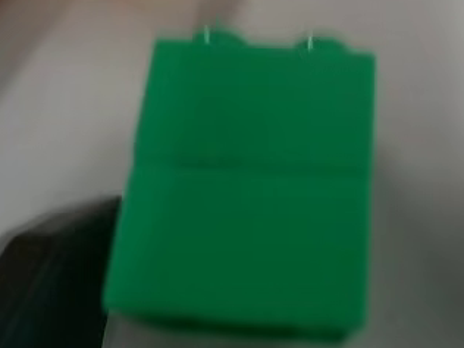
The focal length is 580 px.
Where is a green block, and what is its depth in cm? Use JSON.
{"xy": [243, 238], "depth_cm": 7.5}
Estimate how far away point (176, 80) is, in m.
0.08
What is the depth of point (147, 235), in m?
0.07
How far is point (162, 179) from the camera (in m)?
0.08
